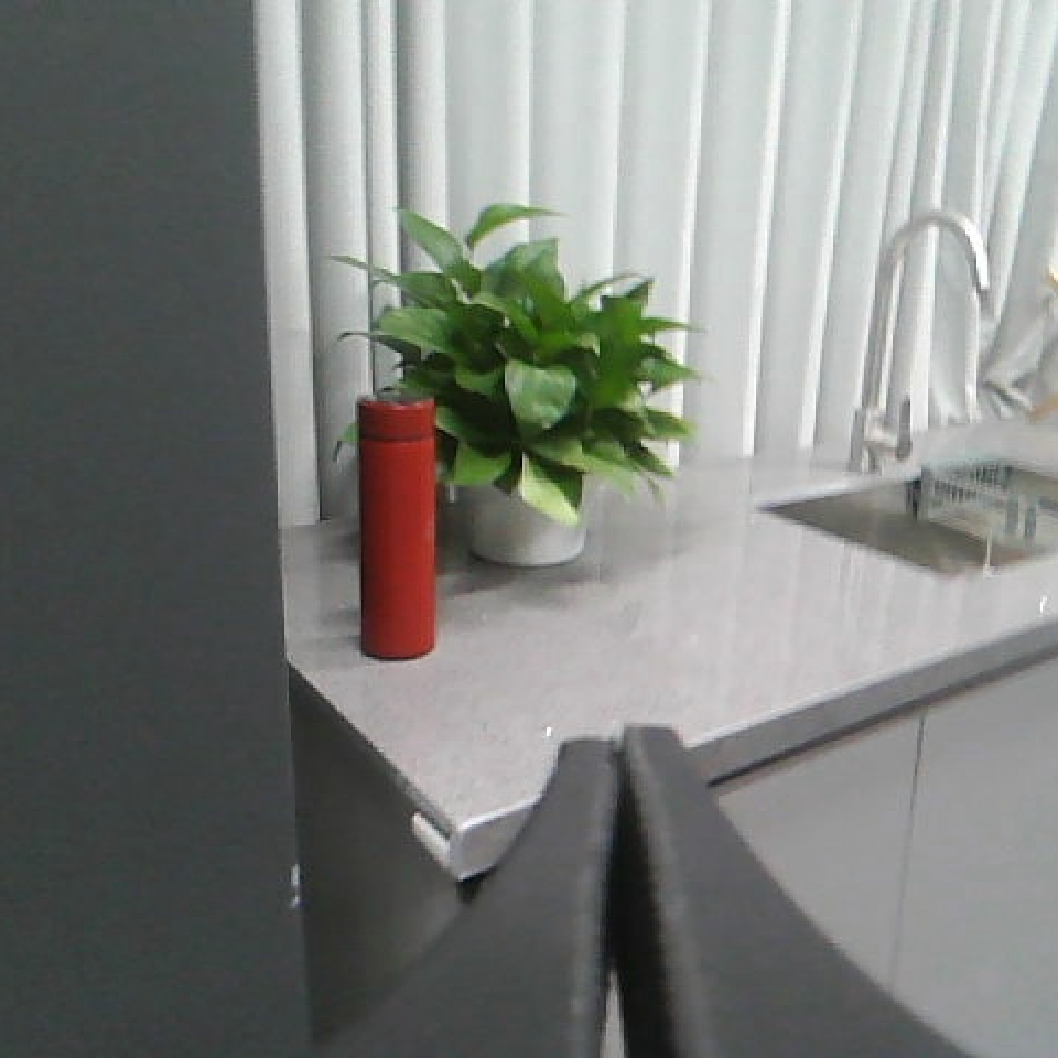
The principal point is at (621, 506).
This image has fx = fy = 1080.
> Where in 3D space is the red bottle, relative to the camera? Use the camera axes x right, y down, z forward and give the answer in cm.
-18.3, -6.6, 87.5
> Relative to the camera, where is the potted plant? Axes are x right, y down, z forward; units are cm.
-7.7, -12.6, 102.7
